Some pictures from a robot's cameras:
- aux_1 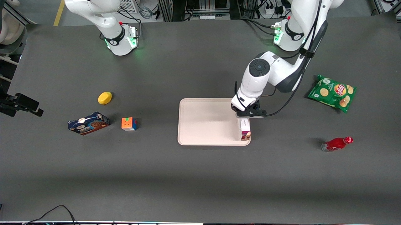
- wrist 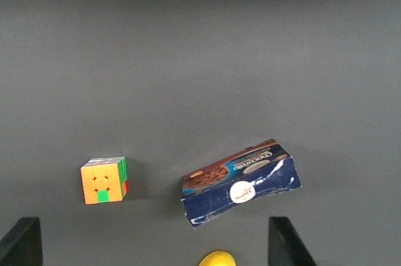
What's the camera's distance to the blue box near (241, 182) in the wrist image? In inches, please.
20.8 inches
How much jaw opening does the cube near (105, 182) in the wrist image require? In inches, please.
2.6 inches
